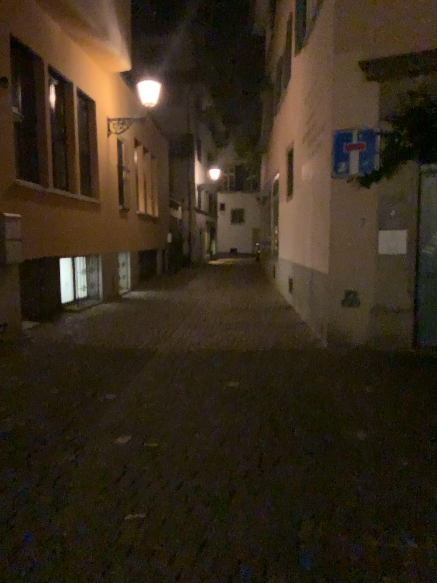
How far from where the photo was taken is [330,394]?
164 inches

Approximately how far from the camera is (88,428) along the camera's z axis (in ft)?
11.7

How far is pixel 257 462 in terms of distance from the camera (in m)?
3.03

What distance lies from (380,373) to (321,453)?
179 centimetres

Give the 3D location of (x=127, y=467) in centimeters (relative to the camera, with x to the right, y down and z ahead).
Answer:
(-57, 114, 300)

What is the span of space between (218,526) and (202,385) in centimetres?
215

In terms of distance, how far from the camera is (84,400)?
4125 millimetres

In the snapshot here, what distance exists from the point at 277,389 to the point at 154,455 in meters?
1.54

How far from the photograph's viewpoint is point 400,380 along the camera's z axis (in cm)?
442

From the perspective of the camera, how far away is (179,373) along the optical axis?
4902 mm

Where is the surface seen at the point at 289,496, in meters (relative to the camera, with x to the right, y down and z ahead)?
(0.40, 1.17, 2.65)

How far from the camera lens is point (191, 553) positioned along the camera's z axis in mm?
2197

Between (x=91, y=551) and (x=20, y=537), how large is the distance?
0.38 m

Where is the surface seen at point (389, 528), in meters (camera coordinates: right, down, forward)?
(0.85, 1.20, 2.36)

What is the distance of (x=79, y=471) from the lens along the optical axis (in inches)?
116

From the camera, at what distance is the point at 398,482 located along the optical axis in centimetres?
274
